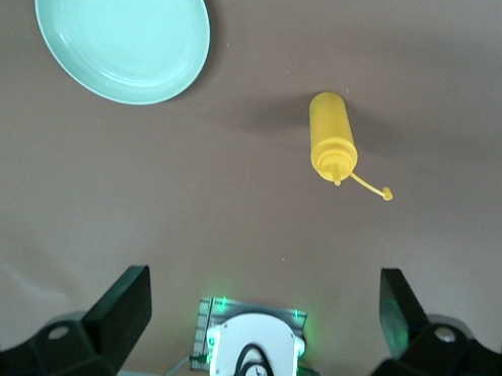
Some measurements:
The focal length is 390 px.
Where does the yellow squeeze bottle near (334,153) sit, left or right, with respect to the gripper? right
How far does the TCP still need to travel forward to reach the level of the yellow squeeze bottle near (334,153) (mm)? 230 mm
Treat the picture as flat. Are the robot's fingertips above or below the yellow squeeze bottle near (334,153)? below
